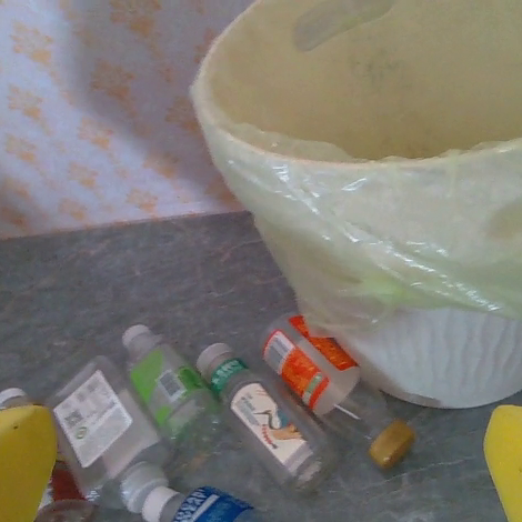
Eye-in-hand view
In the end effector's own frame, reaching the loose gold cap seen at (390, 444) takes a move of 3.8 inches to the right, 8.1 inches down and 6.9 inches forward.
To be level with the orange-labelled bottle seen at (309, 360), the gripper must still advance 9.5 inches.
Relative to my fingers, the orange-labelled bottle seen at (309, 360) is on my right.
